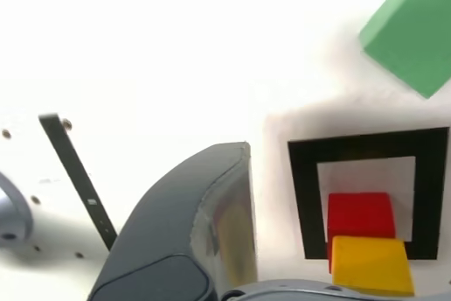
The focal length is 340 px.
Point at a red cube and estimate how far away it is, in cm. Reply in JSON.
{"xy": [361, 217], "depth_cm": 21.6}
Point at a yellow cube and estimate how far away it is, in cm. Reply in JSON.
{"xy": [371, 266], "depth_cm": 18.7}
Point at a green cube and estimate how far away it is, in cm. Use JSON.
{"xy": [429, 29], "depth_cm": 14.3}
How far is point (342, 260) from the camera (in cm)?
19.3
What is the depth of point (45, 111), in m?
0.260
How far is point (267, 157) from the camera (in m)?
0.239
